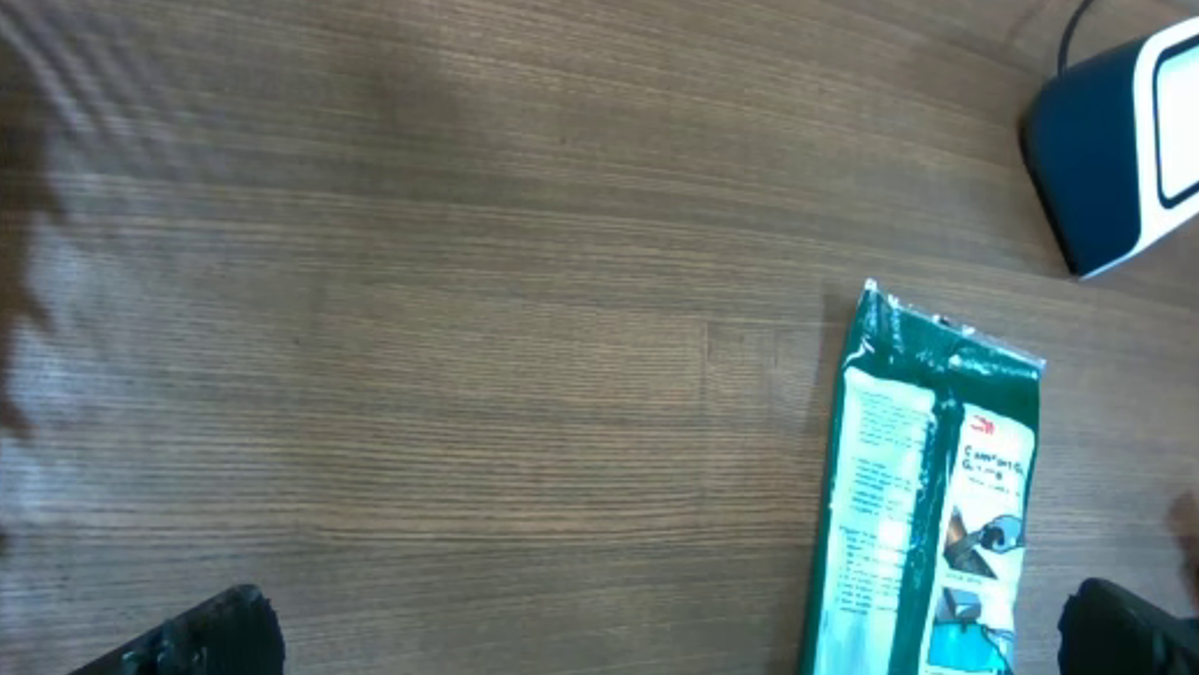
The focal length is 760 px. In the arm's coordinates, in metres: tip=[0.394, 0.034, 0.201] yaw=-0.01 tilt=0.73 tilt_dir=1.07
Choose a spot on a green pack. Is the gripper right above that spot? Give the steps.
Green pack: pixel (914, 581)
Spot straight below the gripper: (450, 537)
Offset right in the picture ≈ 0.218 m
Offset up in the picture ≈ -0.024 m
Picture right, in the arm's axes = (cos(yaw), sin(yaw)) = (cos(-0.01), sin(-0.01)) = (1.000, -0.010)
Picture up, in the arm's axes = (-sin(yaw), cos(yaw)) = (0.010, 1.000)
Move = offset right × picture right + offset up × picture up = 0.218 × (1.000, -0.010) + (-0.024) × (0.010, 1.000) = (0.218, -0.026) m
Target = tip + move = (0.394, 0.034) + (0.218, -0.026) = (0.612, 0.008) m
Distance to move = √(0.218² + (-0.026)²) = 0.220 m
Lined up (within 0.02 m)? 0.220 ≥ 0.02, so no
